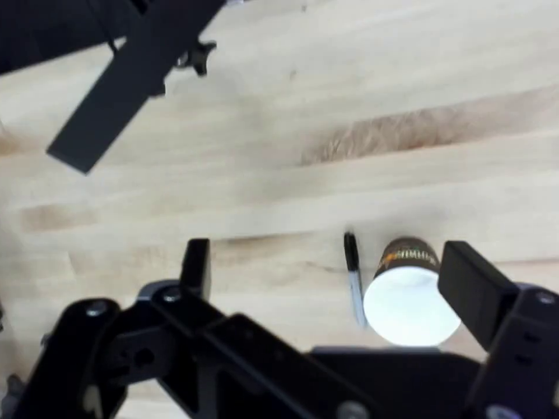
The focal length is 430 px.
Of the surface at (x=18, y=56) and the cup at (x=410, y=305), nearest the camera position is the cup at (x=410, y=305).
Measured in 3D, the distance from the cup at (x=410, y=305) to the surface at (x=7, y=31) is 69 in.
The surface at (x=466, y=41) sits 17 in from the camera.
